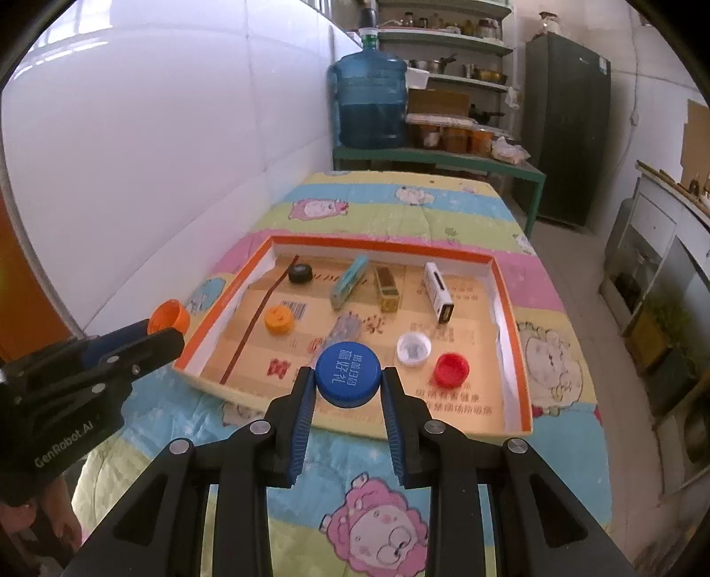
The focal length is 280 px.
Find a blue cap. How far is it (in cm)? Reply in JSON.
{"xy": [349, 369], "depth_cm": 11.6}
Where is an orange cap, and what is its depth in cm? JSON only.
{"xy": [171, 313], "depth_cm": 14.8}
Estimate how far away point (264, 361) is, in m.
0.246
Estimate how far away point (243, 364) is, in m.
0.244
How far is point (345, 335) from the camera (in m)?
0.237
